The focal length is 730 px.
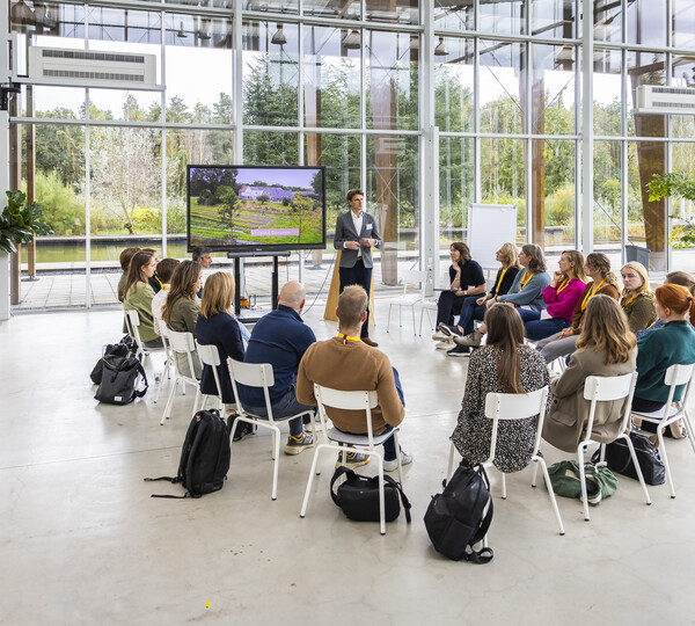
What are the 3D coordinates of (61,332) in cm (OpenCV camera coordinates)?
(-385, 26, 988)

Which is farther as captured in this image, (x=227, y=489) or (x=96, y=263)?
(x=96, y=263)

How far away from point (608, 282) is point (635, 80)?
9719 mm

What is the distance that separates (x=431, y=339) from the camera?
364 inches

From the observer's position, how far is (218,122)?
39.9 feet

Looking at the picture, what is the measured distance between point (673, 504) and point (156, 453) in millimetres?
3171

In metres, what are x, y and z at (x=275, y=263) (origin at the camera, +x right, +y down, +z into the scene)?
(-1.01, -0.69, 10.25)

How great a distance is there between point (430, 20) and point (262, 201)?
207 inches

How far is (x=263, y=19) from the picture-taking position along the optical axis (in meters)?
12.2

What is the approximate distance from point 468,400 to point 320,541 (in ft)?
3.35

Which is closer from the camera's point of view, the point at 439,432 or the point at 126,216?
the point at 439,432

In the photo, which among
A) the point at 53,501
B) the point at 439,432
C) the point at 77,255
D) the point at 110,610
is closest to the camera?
the point at 110,610

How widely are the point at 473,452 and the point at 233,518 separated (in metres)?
1.30

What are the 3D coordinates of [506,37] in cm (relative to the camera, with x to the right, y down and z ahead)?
(291, -503, 1339)

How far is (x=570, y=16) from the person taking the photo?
1380cm

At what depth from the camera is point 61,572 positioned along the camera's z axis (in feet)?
10.6

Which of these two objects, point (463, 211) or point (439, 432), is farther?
point (463, 211)

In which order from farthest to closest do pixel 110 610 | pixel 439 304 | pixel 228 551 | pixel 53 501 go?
pixel 439 304
pixel 53 501
pixel 228 551
pixel 110 610

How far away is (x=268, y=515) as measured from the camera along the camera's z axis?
12.7 feet

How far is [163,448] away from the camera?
4992 millimetres

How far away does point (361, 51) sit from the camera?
12820 mm

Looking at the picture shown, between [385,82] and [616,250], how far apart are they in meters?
5.46

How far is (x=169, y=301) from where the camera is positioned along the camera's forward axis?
5.71 m
